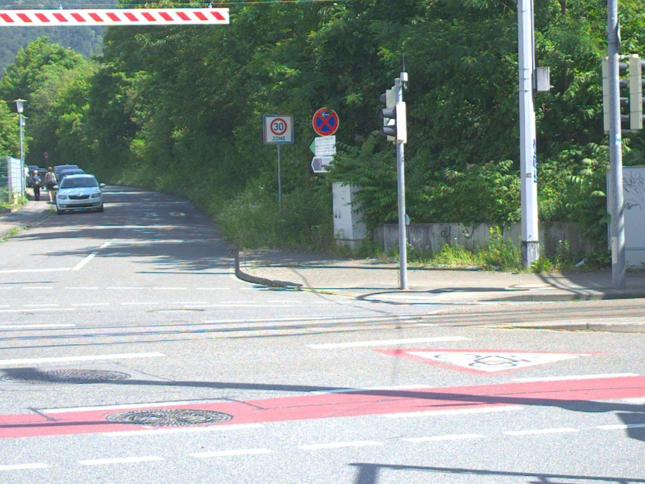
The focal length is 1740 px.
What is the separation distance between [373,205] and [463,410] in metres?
20.1

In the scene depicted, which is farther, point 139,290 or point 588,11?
point 588,11

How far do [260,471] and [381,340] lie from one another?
697cm

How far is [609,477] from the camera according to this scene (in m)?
9.72

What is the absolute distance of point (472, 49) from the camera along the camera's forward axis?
31.3 m

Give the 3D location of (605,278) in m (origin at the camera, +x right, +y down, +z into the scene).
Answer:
(4.58, 0.59, 28.10)

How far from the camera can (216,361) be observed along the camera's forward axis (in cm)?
1523

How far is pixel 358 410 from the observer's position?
12.3 metres

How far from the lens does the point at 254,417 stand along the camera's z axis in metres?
12.1

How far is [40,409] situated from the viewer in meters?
12.3

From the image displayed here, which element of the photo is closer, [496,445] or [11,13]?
[496,445]

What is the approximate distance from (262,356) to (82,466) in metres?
5.67

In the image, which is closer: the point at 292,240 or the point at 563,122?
the point at 563,122

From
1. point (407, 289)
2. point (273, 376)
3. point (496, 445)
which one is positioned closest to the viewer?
point (496, 445)

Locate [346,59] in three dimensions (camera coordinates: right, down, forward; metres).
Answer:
(0.49, -3.72, 35.48)

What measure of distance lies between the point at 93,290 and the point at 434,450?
57.1 feet

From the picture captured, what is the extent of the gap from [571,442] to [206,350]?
18.9 feet

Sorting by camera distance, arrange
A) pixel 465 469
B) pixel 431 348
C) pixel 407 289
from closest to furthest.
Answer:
1. pixel 465 469
2. pixel 431 348
3. pixel 407 289

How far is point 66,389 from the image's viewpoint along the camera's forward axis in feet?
43.9

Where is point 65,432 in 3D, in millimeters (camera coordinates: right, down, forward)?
(-1659, 1220, 11225)

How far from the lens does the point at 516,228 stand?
3084cm

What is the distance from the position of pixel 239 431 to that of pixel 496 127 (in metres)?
21.6

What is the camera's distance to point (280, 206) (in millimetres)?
41970
